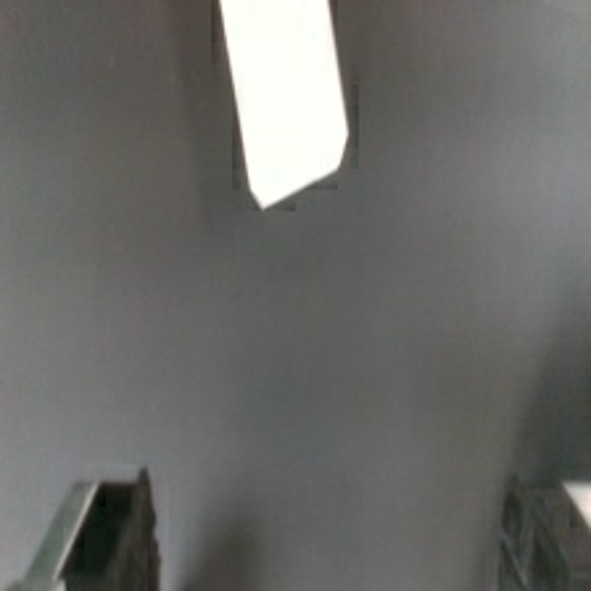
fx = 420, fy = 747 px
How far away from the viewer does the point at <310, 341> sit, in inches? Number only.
6.2
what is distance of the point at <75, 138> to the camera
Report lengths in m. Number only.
0.157
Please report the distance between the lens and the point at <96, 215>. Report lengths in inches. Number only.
6.2
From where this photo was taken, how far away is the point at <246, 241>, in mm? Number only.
156
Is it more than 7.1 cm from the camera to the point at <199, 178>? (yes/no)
yes
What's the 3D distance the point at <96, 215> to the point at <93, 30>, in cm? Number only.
3.8
